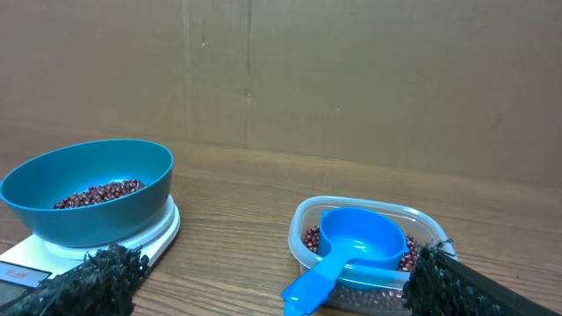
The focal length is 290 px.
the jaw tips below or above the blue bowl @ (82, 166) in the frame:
Below
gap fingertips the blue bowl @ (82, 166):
38.8 cm
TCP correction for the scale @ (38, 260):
25.6 cm to the left, then 15.3 cm down
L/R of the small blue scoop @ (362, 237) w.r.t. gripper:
Right
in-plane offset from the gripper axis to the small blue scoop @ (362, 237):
9.5 cm to the right, then 15.1 cm down
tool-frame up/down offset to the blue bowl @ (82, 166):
9.8 cm down
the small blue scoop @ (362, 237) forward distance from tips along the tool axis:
18.9 cm
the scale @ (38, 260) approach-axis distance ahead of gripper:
15.3 cm
